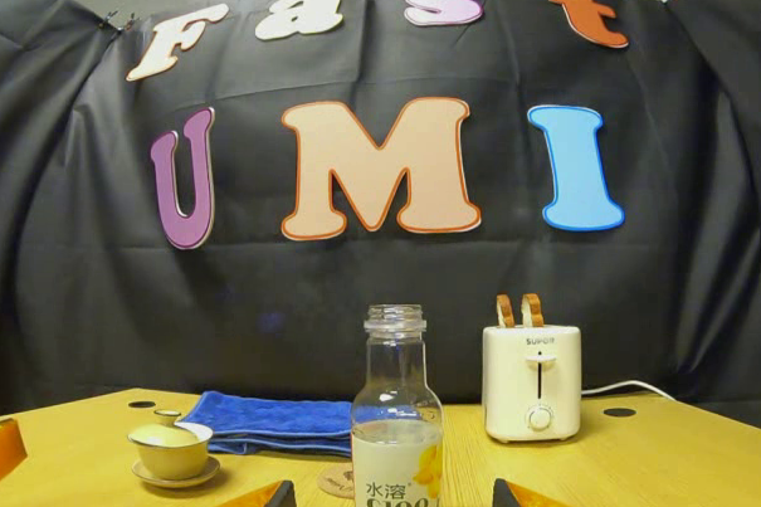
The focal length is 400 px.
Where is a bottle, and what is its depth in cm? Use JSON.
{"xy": [393, 405], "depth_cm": 23.5}
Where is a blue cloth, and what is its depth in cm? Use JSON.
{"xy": [253, 424], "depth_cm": 47.6}
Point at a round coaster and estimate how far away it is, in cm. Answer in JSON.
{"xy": [337, 483], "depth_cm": 36.6}
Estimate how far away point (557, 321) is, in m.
0.671
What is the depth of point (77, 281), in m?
0.690
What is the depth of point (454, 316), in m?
0.697
